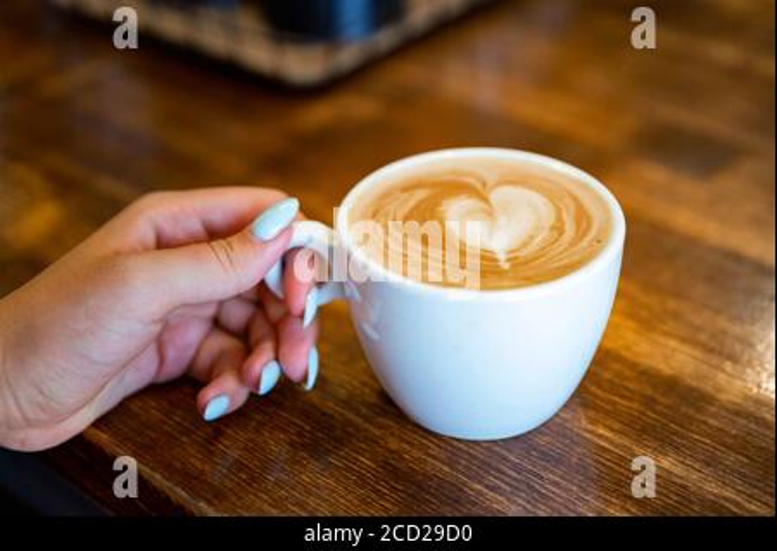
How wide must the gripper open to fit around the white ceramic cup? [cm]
10 centimetres

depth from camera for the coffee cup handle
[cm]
48 centimetres

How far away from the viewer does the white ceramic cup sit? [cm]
44 centimetres

